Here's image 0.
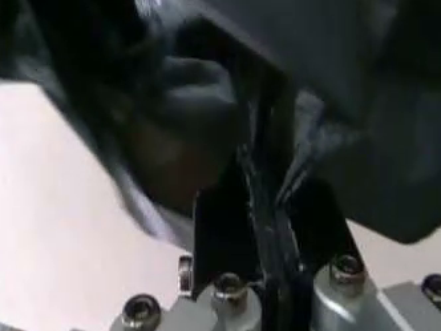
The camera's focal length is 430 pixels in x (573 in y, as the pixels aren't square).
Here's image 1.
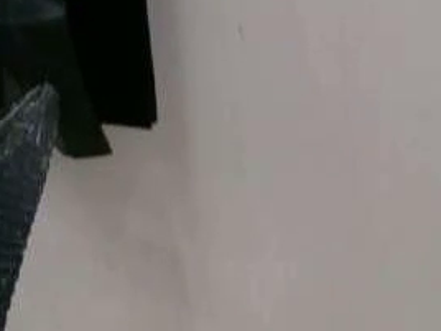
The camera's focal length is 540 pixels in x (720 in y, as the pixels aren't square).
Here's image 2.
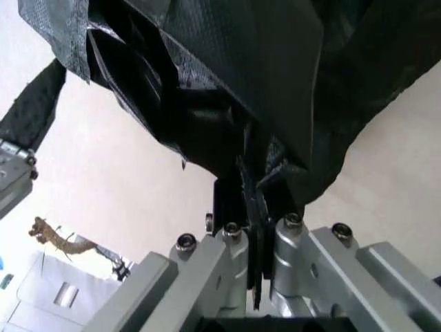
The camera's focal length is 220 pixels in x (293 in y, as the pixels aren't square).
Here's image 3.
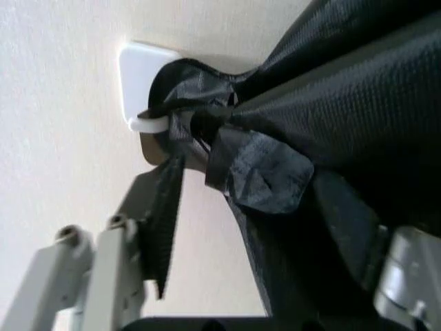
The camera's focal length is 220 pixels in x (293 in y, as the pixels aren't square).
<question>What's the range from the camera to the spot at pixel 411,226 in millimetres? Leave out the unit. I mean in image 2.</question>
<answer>353</answer>
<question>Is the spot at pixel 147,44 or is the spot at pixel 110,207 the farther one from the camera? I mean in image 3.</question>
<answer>spot at pixel 110,207</answer>
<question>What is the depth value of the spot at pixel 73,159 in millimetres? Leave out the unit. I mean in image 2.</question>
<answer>410</answer>
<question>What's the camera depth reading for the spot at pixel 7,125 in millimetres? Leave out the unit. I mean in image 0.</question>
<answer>401</answer>
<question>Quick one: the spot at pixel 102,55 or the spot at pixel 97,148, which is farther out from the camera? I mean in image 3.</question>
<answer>spot at pixel 97,148</answer>
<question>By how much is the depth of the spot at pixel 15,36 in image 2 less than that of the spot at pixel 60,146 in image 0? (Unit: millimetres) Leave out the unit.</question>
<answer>106</answer>
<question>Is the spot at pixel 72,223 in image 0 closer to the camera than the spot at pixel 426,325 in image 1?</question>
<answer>yes</answer>
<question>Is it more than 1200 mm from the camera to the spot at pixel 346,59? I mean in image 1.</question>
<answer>no</answer>
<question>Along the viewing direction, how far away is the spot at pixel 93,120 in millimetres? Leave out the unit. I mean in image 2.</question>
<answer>355</answer>
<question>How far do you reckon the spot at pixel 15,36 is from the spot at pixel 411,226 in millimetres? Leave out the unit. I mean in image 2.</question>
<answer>617</answer>
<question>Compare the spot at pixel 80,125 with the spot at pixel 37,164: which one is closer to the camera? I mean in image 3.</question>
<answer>spot at pixel 80,125</answer>
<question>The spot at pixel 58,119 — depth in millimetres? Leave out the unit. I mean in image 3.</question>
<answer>194</answer>
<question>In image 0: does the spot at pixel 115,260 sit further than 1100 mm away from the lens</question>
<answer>no</answer>
